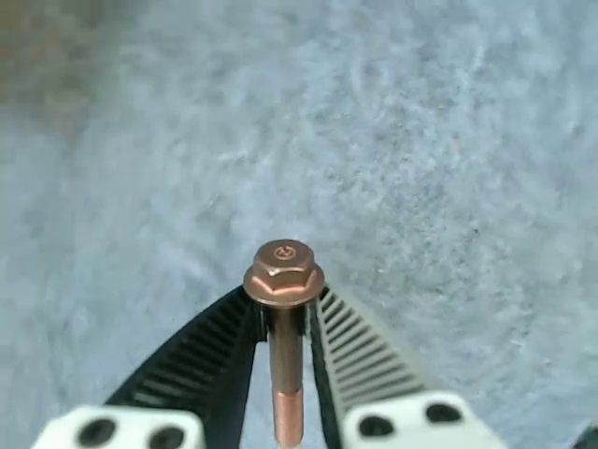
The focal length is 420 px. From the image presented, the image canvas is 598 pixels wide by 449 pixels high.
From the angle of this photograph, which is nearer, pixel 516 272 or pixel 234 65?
pixel 234 65

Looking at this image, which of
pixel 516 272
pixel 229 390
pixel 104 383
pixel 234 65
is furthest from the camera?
pixel 104 383

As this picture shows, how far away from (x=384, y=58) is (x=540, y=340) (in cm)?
11.5

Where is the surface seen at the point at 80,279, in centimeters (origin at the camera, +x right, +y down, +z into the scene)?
(-7.8, 2.0, 15.2)

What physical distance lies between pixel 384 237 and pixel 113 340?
0.109m

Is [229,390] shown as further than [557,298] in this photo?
No

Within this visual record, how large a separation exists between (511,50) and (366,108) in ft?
0.138

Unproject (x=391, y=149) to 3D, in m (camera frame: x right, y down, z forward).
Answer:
(0.028, -0.023, 0.130)

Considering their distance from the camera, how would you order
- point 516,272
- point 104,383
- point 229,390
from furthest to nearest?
point 104,383 > point 516,272 > point 229,390

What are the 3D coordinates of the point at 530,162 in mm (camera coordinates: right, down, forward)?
(71, -19, 130)

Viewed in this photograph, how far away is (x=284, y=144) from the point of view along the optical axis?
0.427 feet

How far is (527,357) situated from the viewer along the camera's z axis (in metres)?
0.157

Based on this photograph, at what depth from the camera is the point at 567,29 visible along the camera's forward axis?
115 mm

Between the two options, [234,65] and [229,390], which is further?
[234,65]

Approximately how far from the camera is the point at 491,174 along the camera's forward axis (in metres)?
0.132

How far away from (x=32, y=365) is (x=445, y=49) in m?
0.187

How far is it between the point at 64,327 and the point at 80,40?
103 millimetres

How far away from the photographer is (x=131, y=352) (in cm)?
16.4

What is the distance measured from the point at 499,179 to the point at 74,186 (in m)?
0.136

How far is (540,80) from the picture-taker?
0.121 meters

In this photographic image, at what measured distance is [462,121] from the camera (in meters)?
0.126

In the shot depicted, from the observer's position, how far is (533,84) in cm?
12.1

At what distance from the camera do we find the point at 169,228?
142 mm
